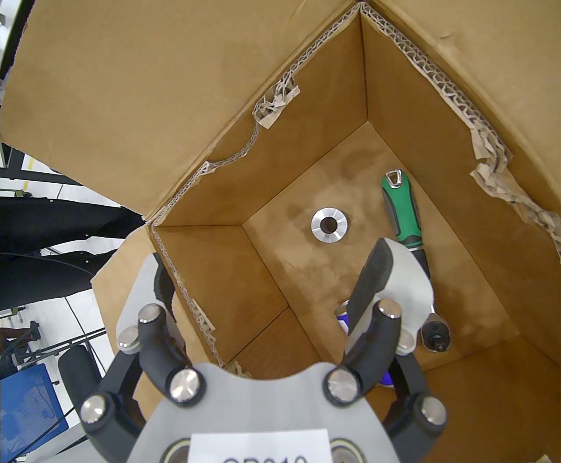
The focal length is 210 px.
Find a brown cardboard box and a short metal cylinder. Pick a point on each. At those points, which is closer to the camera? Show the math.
Brown cardboard box: at (147, 108), depth ≈ 13.5 cm
Short metal cylinder: at (330, 224), depth ≈ 23.4 cm
Comparison: 13.5 < 23.4
Closer to the camera: brown cardboard box
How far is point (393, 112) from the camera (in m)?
0.171
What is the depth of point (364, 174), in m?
0.253
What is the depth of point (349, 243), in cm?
26.7
